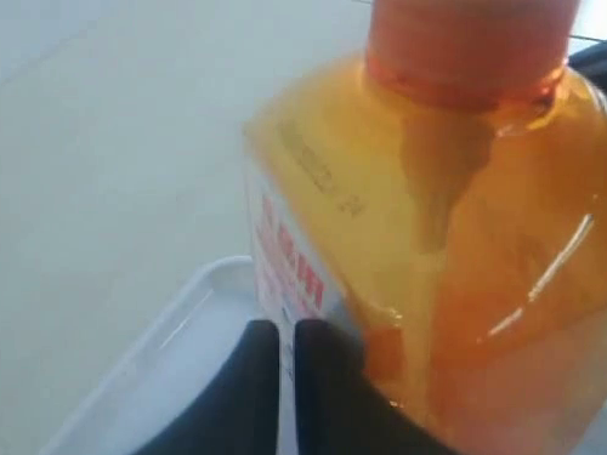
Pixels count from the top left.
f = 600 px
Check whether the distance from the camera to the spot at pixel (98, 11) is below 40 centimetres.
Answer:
nope
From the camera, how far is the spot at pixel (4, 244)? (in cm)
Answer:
39.4 centimetres.
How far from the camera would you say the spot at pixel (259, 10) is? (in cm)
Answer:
Approximately 62.8 centimetres.
